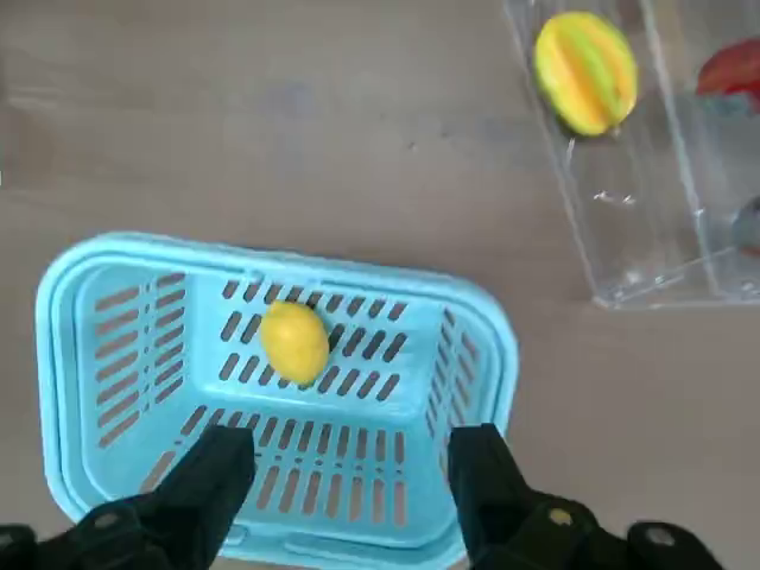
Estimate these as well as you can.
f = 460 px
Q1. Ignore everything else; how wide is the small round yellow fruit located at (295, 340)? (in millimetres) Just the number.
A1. 76

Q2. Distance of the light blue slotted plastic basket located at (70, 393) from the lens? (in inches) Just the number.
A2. 13.5

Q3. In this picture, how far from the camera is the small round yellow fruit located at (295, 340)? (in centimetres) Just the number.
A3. 45.6

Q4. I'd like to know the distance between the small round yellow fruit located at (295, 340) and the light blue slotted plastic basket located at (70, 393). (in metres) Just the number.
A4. 0.188

